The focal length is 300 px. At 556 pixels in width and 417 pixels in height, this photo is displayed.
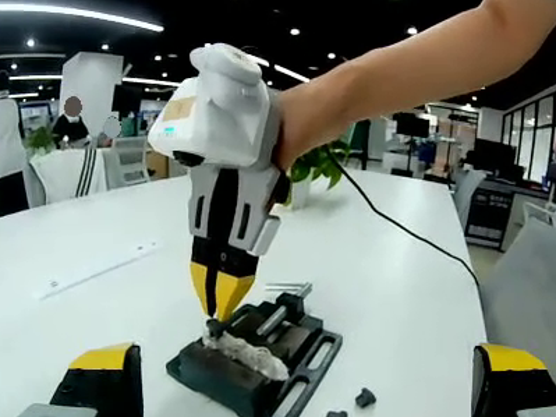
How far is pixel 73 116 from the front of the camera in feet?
9.876

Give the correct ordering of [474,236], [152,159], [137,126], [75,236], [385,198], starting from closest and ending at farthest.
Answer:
[75,236] < [385,198] < [474,236] < [137,126] < [152,159]

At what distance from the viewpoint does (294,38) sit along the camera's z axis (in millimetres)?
4508

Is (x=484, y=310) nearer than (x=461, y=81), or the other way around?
(x=461, y=81)

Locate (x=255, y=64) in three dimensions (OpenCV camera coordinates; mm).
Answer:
(-15, -90, 170)

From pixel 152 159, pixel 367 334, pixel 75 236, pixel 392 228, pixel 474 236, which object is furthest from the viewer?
pixel 152 159

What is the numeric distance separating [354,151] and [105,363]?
209.5 cm

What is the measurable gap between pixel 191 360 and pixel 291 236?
45.0 cm

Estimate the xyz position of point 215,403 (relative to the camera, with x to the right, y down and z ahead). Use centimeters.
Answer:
(-6.0, 17.3, 21.8)

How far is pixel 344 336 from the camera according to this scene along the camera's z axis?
12.71 inches

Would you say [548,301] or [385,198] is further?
[385,198]

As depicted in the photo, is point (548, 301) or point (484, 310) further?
point (484, 310)

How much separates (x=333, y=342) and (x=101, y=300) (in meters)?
0.322

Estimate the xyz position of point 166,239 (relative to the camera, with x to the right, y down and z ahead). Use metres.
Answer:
(-0.238, 0.063, 0.596)

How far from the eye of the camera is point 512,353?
7.2cm

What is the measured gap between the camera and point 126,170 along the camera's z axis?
2814 mm

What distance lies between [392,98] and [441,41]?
7.1 cm

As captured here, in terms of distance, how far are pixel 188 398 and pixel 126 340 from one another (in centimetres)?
11.4

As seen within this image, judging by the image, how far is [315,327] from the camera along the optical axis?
306 mm

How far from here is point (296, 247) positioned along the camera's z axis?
0.592 metres

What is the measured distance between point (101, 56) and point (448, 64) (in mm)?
6127

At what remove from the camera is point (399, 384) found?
0.790ft

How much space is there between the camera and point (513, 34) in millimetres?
166
